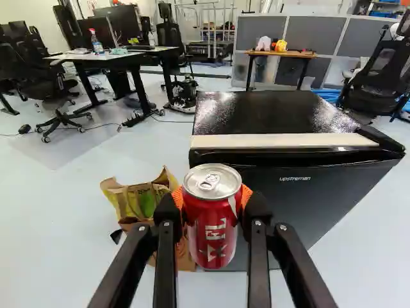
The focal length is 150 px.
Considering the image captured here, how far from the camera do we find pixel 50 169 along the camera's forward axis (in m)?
1.449

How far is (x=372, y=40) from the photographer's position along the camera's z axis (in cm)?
223.7

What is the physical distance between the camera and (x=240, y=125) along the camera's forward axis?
412 mm

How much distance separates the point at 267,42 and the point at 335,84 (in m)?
1.519

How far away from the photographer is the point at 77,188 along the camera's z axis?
4.131ft

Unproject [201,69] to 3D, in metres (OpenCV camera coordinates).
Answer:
(-0.295, -2.738, 4.620)

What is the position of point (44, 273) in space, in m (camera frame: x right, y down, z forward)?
(-0.924, 0.627, 0.799)

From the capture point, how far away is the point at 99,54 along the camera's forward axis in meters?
1.607

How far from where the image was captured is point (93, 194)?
47.68 inches

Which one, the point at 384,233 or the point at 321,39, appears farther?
the point at 321,39

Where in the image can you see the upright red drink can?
(211, 224)

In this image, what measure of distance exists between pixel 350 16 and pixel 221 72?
283.7cm

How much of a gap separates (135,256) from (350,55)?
3.765 m

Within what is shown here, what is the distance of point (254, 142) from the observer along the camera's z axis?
1.132ft

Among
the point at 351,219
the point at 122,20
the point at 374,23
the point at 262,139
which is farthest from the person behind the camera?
the point at 374,23

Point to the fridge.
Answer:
(256,115)

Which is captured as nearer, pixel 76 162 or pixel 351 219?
pixel 351 219

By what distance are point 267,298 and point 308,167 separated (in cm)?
30.7

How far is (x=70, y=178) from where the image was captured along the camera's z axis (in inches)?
53.17
